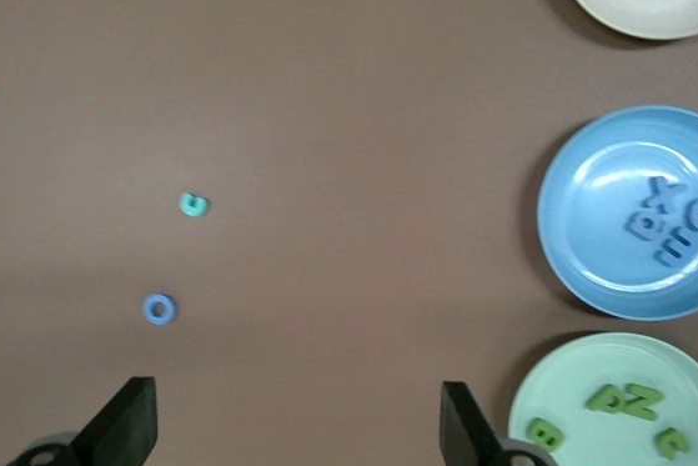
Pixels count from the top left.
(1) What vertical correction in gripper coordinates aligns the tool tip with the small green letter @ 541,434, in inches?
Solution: down by 6.9 inches
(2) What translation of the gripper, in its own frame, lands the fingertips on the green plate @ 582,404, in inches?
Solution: right by 10.2 inches, down by 5.7 inches, forward by 11.8 inches
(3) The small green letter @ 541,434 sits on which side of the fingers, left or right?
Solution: right
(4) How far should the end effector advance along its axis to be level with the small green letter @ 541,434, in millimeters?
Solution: ~297 millimeters
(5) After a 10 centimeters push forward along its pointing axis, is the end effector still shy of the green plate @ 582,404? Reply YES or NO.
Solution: YES
